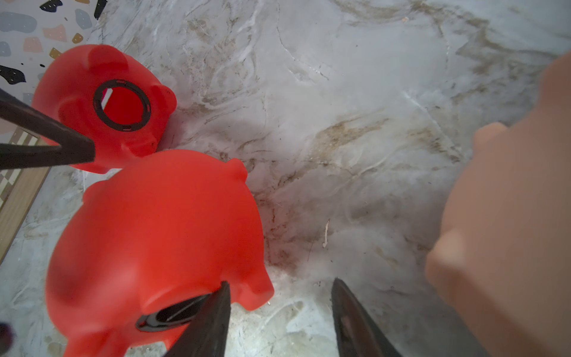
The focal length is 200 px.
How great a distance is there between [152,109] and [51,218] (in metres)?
0.261

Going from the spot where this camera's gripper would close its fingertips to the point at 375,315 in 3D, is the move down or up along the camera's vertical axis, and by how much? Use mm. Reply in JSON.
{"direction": "down", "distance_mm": 29}

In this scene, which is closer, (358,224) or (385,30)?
(358,224)

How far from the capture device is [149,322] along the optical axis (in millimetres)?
89

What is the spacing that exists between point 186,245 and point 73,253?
0.166ft

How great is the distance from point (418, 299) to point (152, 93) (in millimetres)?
272

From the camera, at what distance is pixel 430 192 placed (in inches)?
5.16

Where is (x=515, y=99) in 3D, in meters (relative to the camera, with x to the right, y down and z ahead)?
(0.149, -0.046, 0.127)

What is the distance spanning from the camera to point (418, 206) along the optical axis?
0.131 metres

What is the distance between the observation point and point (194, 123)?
23.6cm

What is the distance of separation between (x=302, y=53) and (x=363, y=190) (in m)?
0.144

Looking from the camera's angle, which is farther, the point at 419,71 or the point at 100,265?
the point at 419,71

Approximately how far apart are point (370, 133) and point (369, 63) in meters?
0.061

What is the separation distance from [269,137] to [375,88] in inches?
3.85

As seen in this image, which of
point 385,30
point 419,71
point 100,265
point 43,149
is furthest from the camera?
point 385,30

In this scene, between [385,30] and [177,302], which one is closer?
[177,302]

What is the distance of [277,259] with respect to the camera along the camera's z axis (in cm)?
15.7

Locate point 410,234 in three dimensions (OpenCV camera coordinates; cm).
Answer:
(8.3, 3.5, 12.9)

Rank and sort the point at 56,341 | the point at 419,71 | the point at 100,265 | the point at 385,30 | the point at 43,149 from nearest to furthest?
the point at 100,265 → the point at 43,149 → the point at 419,71 → the point at 385,30 → the point at 56,341

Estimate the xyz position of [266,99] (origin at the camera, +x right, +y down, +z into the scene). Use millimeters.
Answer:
(-15, -74, 205)

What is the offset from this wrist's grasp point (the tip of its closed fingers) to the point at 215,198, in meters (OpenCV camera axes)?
(-0.035, -0.040, 0.009)

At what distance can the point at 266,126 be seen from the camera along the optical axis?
0.196 m

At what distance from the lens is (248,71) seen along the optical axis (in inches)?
8.88

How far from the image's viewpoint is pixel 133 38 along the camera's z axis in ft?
1.185

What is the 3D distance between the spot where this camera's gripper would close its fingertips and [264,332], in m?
0.075

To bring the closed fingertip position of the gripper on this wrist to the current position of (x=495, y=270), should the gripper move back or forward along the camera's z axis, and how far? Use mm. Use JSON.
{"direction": "back", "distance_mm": 34}

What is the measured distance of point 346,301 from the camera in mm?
79
